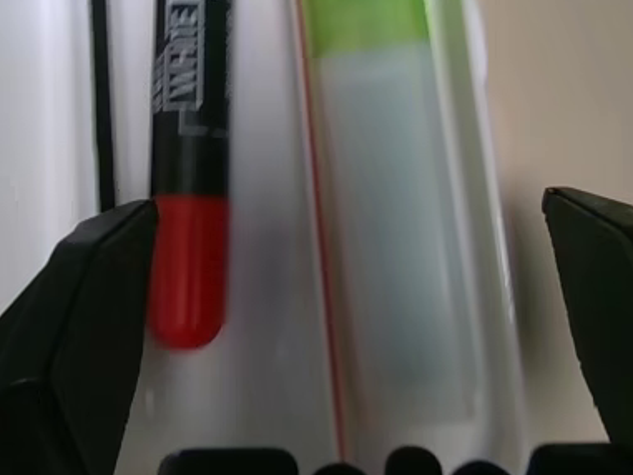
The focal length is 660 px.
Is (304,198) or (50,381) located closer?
(50,381)

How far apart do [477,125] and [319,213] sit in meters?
0.039

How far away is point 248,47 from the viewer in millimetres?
150

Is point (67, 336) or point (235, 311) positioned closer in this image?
point (67, 336)

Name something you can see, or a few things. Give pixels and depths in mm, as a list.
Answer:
- red marker [191, 125]: 139 mm

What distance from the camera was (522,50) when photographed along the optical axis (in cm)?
14.5

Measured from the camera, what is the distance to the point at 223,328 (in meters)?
0.146

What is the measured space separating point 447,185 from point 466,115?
1.6 centimetres

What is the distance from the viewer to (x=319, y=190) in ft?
0.463

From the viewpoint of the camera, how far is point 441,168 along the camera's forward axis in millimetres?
142

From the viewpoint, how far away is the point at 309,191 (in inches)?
5.66

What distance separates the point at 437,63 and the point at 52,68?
86 millimetres

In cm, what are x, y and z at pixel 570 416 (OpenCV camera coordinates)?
(5.2, 3.7, 13.9)

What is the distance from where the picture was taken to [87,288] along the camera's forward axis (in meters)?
0.090

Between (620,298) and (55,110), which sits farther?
(55,110)

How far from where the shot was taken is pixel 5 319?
8.4 cm

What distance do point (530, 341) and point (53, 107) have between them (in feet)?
0.377

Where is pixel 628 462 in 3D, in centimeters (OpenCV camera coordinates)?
(3.0, 2.2, 6.5)
